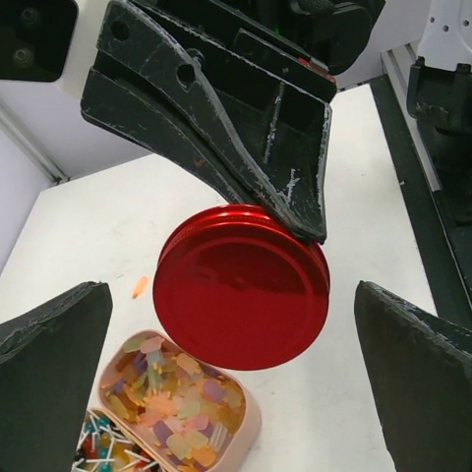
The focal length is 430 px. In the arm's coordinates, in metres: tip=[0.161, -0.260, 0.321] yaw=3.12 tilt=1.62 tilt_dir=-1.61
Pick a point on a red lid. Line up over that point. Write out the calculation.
Red lid: pixel (241, 284)
Going straight down, the gripper lands at: (231, 296)
Error right in the picture ≈ 0.004 m
Error up in the picture ≈ 0.003 m
Picture right, in the arm's axes = (cos(yaw), sin(yaw)) = (cos(3.12), sin(3.12)) = (-1.000, 0.022)
Picture up, in the arm's axes = (-sin(yaw), cos(yaw)) = (-0.022, -1.000)
Move = error right × picture right + error up × picture up = 0.004 × (-1.000, 0.022) + 0.003 × (-0.022, -1.000) = (-0.004, -0.003) m
Target = tip + move = (0.161, -0.260) + (-0.004, -0.003) = (0.157, -0.263) m
Length of the move = √((-0.004)² + (-0.003)²) = 0.005 m
Already lined up (within 0.02 m)? 0.005 < 0.02, so yes
